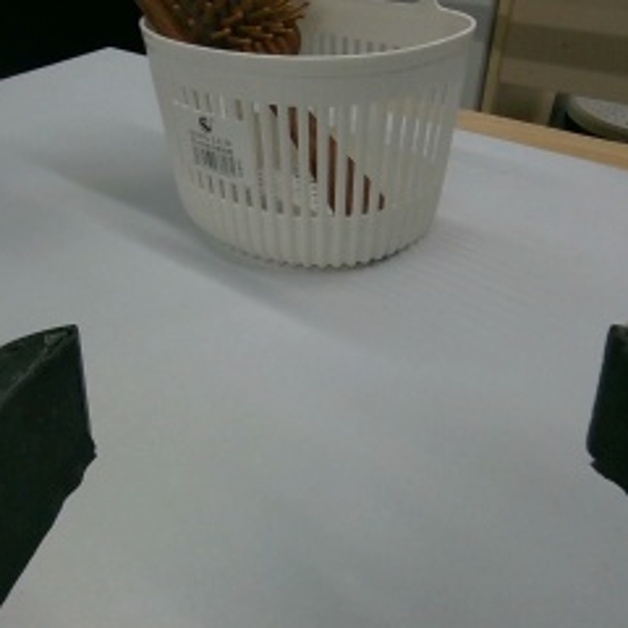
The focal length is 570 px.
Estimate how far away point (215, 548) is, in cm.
17.1
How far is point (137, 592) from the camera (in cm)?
16.1
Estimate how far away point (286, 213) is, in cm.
25.8
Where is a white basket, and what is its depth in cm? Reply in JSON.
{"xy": [317, 126], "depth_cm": 23.2}
